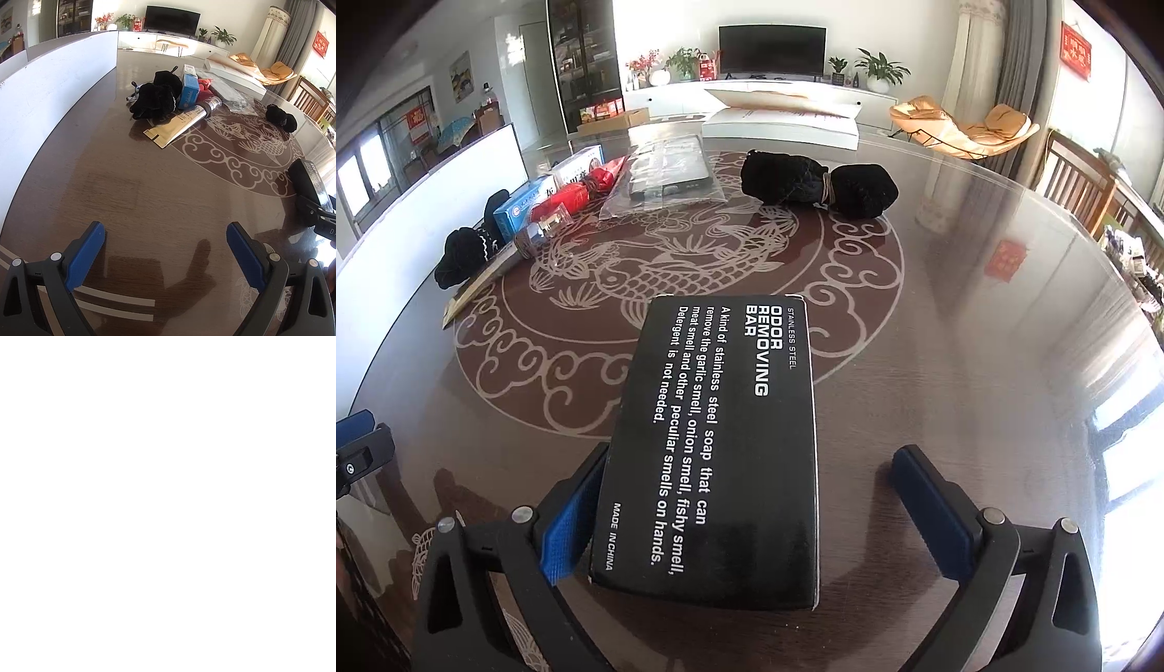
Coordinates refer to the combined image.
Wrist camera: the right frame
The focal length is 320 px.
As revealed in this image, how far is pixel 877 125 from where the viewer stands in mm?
2000

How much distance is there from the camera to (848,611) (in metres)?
0.08

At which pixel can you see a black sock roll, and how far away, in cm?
(817, 186), 19.8 cm

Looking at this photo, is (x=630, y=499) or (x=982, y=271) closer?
(x=630, y=499)

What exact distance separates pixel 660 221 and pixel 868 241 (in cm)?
15.1

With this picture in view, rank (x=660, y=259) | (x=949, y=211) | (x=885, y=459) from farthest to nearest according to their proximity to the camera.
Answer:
(x=949, y=211), (x=660, y=259), (x=885, y=459)

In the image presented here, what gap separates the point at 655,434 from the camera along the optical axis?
85 mm

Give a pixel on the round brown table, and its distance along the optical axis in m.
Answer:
(982,362), 0.142 m

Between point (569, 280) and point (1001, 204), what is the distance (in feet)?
1.55

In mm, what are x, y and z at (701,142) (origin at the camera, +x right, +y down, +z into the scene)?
(-63, -245, 304)

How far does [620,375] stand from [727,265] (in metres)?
0.09

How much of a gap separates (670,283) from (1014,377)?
0.20m

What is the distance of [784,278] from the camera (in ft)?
0.58

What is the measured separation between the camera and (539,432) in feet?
0.39

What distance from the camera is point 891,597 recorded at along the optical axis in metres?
0.08

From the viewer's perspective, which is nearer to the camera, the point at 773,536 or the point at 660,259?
the point at 773,536

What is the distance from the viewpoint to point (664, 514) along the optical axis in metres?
0.07

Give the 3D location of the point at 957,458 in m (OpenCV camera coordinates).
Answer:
(0.087, 0.045, 0.112)

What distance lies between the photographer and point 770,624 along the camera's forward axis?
0.260 feet
